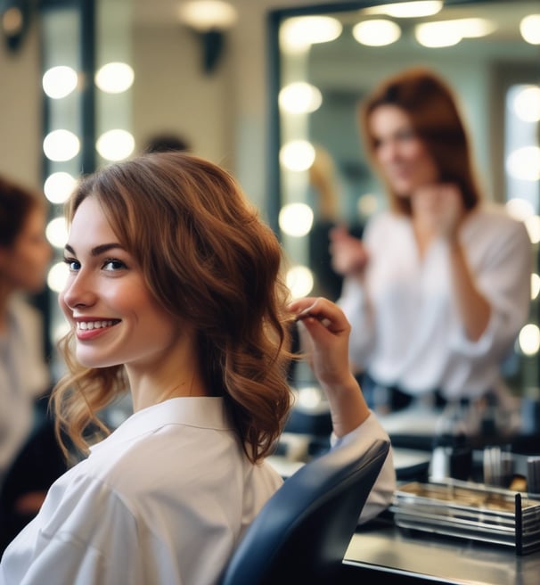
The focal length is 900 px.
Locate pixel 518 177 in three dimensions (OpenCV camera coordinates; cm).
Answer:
(73, -34, 264)

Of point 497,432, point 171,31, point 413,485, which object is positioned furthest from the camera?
point 171,31

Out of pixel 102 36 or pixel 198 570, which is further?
pixel 102 36

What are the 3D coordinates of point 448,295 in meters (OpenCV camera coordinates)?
(0.49, 0.01, 2.45)

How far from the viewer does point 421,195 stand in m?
2.54

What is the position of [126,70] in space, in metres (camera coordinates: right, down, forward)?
(-0.54, -0.84, 3.40)

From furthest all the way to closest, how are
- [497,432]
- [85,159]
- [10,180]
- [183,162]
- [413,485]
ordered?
[85,159], [10,180], [497,432], [413,485], [183,162]

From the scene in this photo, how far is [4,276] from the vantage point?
236 centimetres

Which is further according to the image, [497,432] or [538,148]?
[538,148]

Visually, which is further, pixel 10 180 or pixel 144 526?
pixel 10 180

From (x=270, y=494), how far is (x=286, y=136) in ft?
6.50

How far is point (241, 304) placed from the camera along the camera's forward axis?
95 cm

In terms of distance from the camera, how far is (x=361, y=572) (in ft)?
3.40

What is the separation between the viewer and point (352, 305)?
2.60 meters

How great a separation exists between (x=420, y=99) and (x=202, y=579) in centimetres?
194

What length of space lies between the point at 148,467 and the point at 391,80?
2.01 metres

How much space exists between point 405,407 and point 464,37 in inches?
43.7

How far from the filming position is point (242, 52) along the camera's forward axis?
4016mm

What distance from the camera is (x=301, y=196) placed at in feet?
9.50

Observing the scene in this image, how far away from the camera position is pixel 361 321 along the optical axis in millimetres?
2576

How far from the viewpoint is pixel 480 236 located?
7.75 feet

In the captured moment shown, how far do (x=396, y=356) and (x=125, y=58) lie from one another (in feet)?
5.38

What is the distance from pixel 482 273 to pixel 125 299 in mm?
1571
